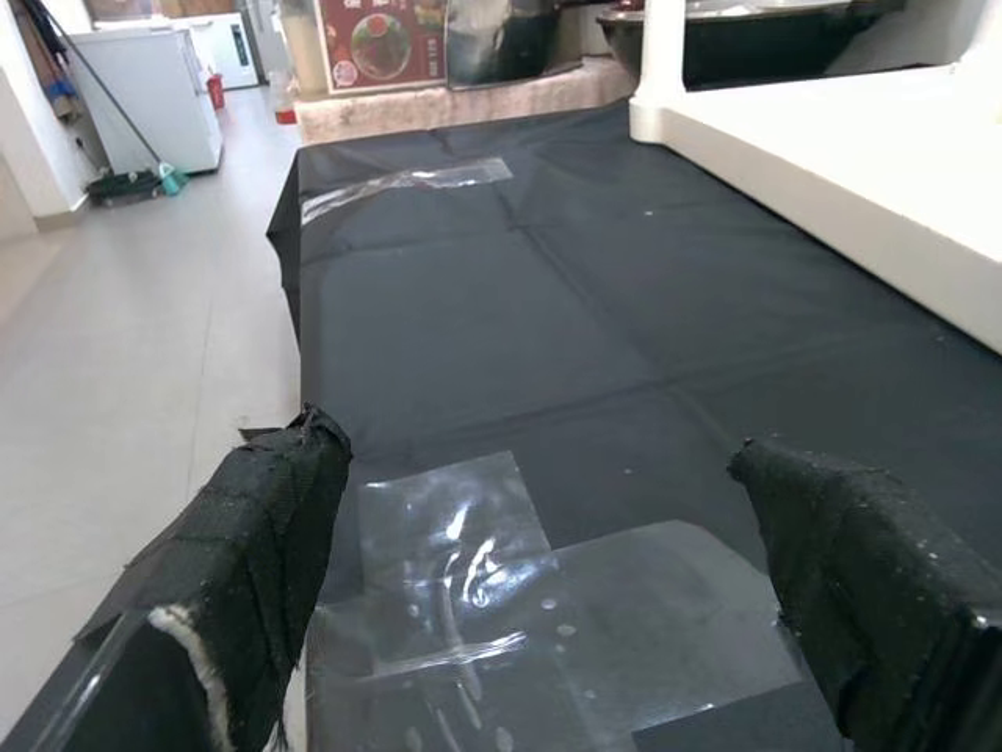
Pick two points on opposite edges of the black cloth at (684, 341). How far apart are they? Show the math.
Physical span ≈ 29.7 cm
Opposite edges: (302, 360), (953, 328)
Span in the image = √((953 - 302)² + (360 - 328)²) = 652 px
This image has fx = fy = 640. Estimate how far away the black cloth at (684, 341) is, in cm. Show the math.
Depth = focal length · physical span / span in the image = 640 · 29.7 / 652 = 29.2 cm
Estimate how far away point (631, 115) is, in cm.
57.5
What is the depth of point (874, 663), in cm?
7.0
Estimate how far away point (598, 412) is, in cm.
25.4
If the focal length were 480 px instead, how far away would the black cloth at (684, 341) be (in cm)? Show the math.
Depth = focal length · physical span / span in the image = 480 · 29.7 / 652 = 21.9 cm
